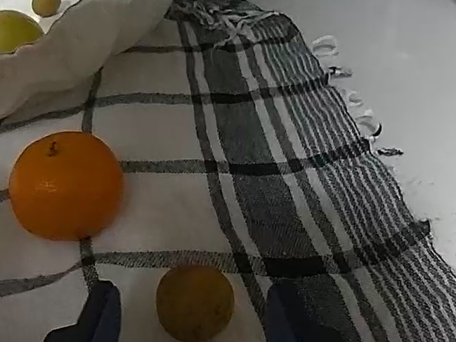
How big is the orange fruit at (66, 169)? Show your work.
True size ~ 4.2 cm
Opposite edges: (66, 131), (66, 240)
Apparent size = 240 - 131 = 109 px
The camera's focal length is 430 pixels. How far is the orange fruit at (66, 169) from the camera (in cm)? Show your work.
Depth = focal length * true size / apparent size = 430 * 4.2 / 109 = 16.6 cm
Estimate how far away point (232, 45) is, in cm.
26.5
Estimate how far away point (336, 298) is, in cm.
14.5
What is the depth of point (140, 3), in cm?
19.9
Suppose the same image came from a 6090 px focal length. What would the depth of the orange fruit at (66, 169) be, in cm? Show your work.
Depth = focal length * true size / apparent size = 6090 * 4.2 / 109 = 234.7 cm
